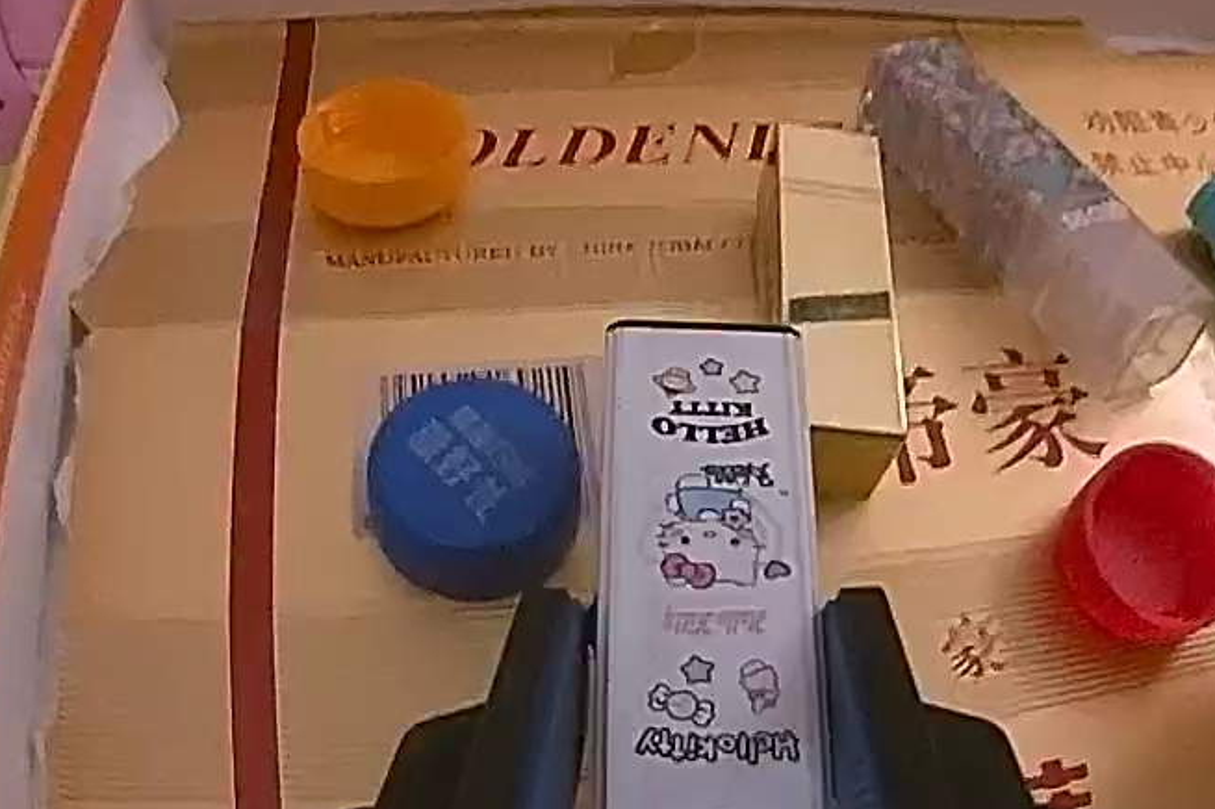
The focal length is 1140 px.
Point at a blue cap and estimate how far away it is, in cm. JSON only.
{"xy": [473, 490], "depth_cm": 14.8}
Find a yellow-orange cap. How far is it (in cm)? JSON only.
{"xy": [384, 151], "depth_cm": 19.2}
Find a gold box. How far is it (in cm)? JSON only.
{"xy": [835, 314], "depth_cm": 16.8}
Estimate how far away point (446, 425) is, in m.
0.152
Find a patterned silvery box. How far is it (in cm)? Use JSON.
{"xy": [1021, 203], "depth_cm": 19.1}
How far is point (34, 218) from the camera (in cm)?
15.6
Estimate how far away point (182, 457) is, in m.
0.157
